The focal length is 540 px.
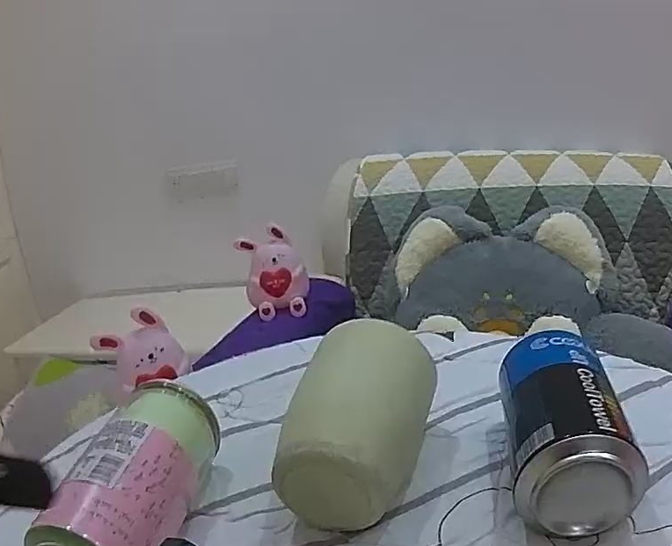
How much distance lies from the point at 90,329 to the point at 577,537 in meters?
1.44

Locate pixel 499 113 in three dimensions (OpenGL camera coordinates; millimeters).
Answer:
(327, 348, -1084)

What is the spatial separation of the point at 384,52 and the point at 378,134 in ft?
0.62

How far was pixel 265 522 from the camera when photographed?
0.869 ft

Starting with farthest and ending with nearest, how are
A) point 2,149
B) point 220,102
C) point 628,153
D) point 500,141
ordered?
point 2,149, point 220,102, point 500,141, point 628,153

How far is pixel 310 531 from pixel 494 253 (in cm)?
68.9

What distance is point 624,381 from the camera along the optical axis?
33.3 centimetres

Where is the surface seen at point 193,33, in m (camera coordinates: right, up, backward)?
(-0.380, 0.627, -1.279)

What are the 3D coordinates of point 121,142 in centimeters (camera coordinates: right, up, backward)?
(-62.7, 40.0, -147.7)

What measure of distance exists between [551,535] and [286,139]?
46.70 inches

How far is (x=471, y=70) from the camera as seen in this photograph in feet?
3.52

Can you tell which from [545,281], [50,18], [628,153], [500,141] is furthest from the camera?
[50,18]

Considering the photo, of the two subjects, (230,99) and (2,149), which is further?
(2,149)

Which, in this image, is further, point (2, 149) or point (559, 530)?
point (2, 149)

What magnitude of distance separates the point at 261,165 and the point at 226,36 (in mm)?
351

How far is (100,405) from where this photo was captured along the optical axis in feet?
3.38

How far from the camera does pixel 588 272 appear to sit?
825 mm

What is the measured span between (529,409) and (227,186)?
1.25 meters

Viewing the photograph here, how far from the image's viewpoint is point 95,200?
1583 mm

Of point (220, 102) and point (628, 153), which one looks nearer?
point (628, 153)

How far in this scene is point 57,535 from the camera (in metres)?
0.19

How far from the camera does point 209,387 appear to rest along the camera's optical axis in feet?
1.39

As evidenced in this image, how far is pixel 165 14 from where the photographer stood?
1288 mm
